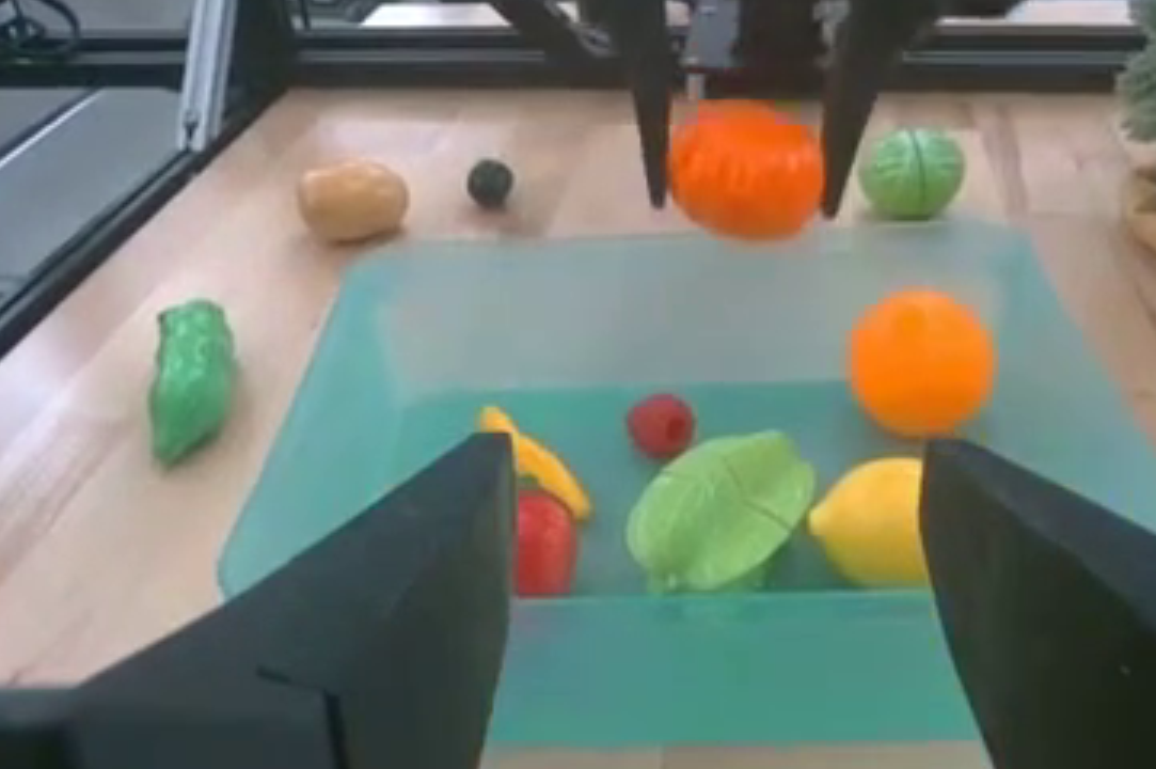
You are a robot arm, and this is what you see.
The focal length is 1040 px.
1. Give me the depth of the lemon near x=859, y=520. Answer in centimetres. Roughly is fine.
32 cm
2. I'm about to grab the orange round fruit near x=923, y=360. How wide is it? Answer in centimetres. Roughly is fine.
5 cm
